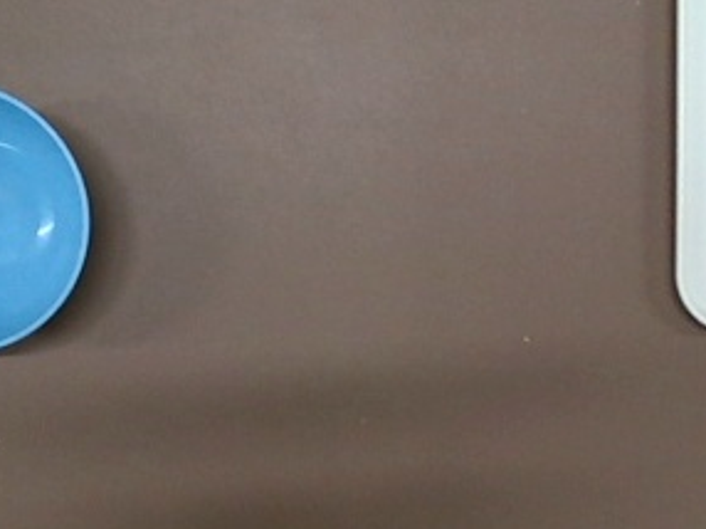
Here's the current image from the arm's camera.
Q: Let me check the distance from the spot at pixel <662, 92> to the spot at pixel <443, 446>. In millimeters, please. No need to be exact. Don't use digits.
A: two hundred twenty-nine millimetres
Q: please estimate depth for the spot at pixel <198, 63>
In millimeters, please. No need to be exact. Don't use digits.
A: five hundred seventeen millimetres
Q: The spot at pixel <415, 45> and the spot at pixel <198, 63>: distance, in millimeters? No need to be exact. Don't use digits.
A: one hundred seventeen millimetres
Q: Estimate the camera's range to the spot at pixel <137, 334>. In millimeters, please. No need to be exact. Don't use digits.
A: five hundred twenty-five millimetres
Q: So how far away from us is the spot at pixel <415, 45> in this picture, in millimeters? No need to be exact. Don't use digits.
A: five hundred twenty-one millimetres
